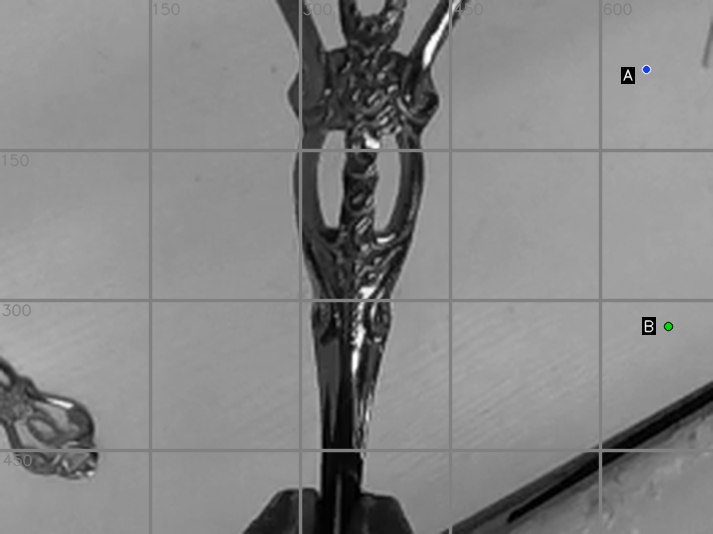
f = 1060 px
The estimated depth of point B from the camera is 43.2 centimetres.
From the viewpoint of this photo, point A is 38.7 centimetres away.
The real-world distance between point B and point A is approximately 10.7 centimetres.
